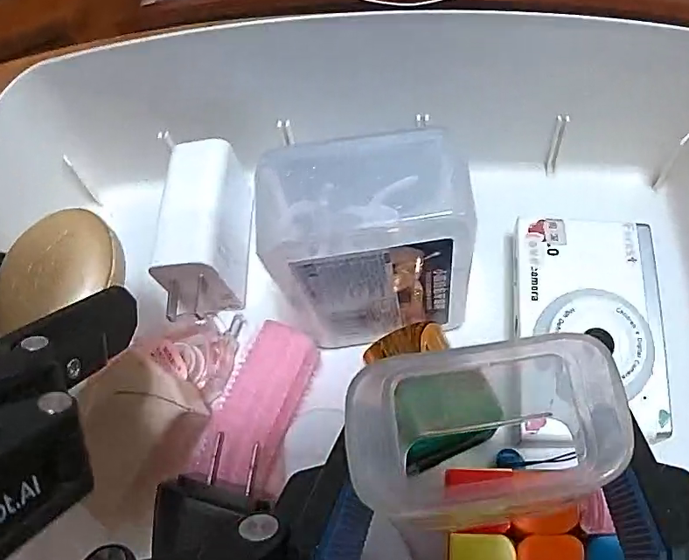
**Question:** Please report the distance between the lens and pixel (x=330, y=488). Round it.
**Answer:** 9 cm

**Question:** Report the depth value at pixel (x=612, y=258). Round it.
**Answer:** 18 cm

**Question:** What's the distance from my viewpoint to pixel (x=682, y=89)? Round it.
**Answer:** 17 cm

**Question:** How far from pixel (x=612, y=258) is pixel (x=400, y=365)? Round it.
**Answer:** 13 cm

